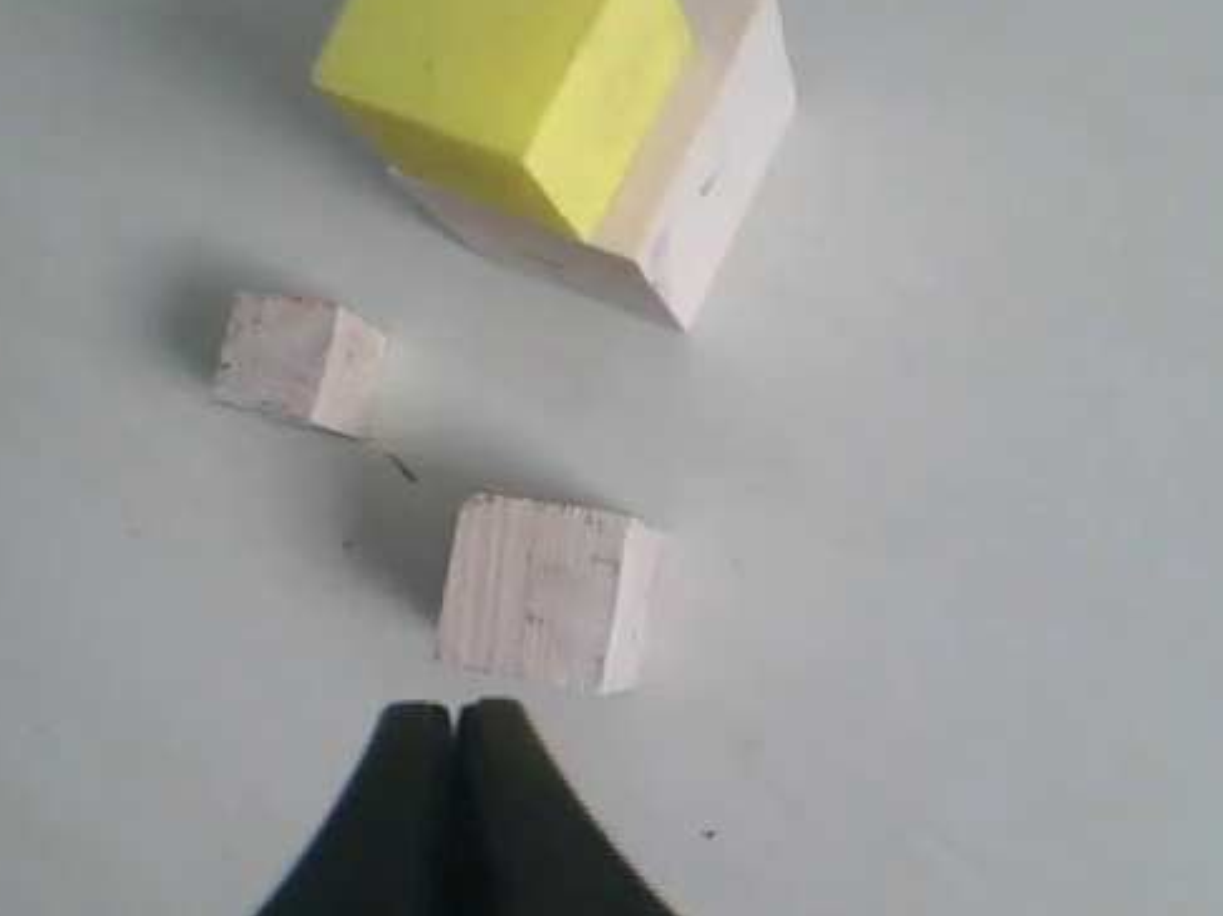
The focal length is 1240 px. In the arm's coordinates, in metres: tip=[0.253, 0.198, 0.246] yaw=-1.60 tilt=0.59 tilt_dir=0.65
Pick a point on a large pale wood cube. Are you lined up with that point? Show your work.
Large pale wood cube: pixel (653, 257)
Where the gripper would land: (776, 646)
Gap right in the picture ≈ -0.025 m
Gap up in the picture ≈ 0.105 m
Picture right, in the arm's axes = (cos(yaw), sin(yaw)) = (cos(-1.60), sin(-1.60)) = (-0.029, -1.000)
Picture up, in the arm's axes = (-sin(yaw), cos(yaw)) = (1.000, -0.029)
Move = gap right × picture right + gap up × picture up = -0.025 × (-0.029, -1.000) + 0.105 × (1.000, -0.029) = (0.106, 0.022) m
Goal = tip + move = (0.253, 0.198) + (0.106, 0.022) = (0.359, 0.220) m
Length of the move = √(0.106² + 0.022²) = 0.108 m
Lined up (within 0.02 m)? 0.108 ≥ 0.02, so no
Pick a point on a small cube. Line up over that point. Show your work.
Small cube: pixel (552, 580)
Where the gripper would land: (776, 646)
Gap right in the picture ≈ -0.056 m
Gap up in the picture ≈ 0.018 m
Picture right, in the arm's axes = (cos(yaw), sin(yaw)) = (cos(-1.60), sin(-1.60)) = (-0.029, -1.000)
Picture up, in the arm's axes = (-sin(yaw), cos(yaw)) = (1.000, -0.029)
Move = gap right × picture right + gap up × picture up = -0.056 × (-0.029, -1.000) + 0.018 × (1.000, -0.029) = (0.020, 0.055) m
Goal = tip + move = (0.253, 0.198) + (0.020, 0.055) = (0.273, 0.253) m
Length of the move = √(0.020² + 0.055²) = 0.059 m
Lined up before moving (within 0.02 m)? 0.059 ≥ 0.02, so no
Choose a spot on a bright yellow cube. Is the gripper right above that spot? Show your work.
Bright yellow cube: pixel (507, 51)
Where the gripper would land: (776, 646)
Gap right in the picture ≈ -0.042 m
Gap up in the picture ≈ 0.136 m
Picture right, in the arm's axes = (cos(yaw), sin(yaw)) = (cos(-1.60), sin(-1.60)) = (-0.029, -1.000)
Picture up, in the arm's axes = (-sin(yaw), cos(yaw)) = (1.000, -0.029)
Move = gap right × picture right + gap up × picture up = -0.042 × (-0.029, -1.000) + 0.136 × (1.000, -0.029) = (0.137, 0.038) m
Goal = tip + move = (0.253, 0.198) + (0.137, 0.038) = (0.390, 0.236) m
Length of the move = √(0.137² + 0.038²) = 0.142 m
Lined up (within 0.02 m)? 0.142 ≥ 0.02, so no
